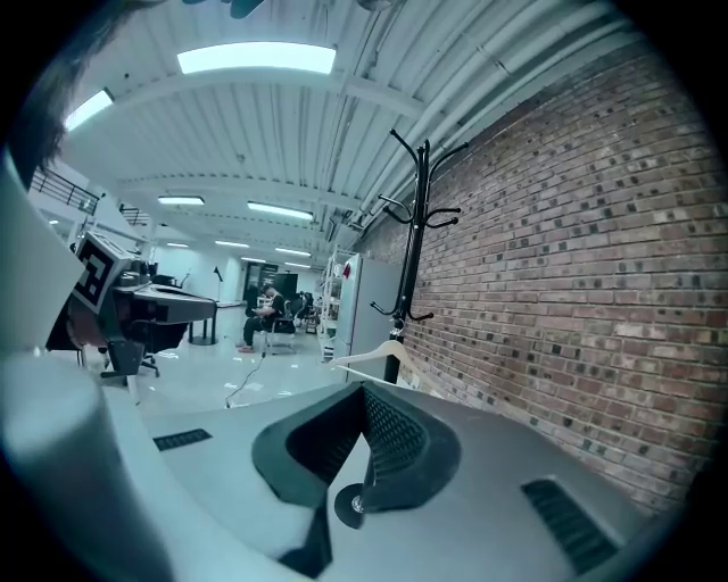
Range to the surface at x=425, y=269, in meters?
1.555 meters, roughly.
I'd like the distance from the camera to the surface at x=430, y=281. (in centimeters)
I'd say 147.3 centimeters.
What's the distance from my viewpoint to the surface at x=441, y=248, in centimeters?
138.2 centimeters or so.
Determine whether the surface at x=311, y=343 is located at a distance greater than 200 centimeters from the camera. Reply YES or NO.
YES
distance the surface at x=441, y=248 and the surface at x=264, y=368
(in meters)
Looks like 2.577 meters.
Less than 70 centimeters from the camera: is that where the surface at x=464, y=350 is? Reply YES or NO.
NO
